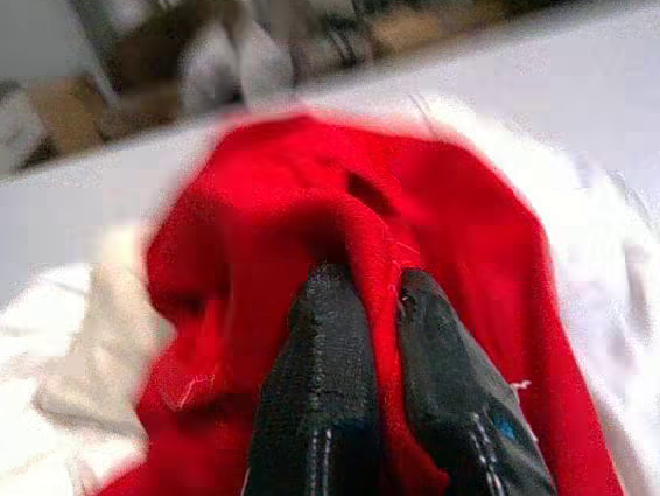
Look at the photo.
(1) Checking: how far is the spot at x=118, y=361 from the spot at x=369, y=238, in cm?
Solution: Around 28.7 centimetres.
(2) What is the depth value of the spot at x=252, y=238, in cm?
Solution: Around 9.8 centimetres.
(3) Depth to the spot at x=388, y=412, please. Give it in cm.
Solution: Around 6.2 centimetres.
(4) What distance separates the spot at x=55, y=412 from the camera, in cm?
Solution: Around 31.3 centimetres.
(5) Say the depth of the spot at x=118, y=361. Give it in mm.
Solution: Around 312 millimetres.
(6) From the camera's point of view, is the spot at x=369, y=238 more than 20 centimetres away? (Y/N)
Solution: N.
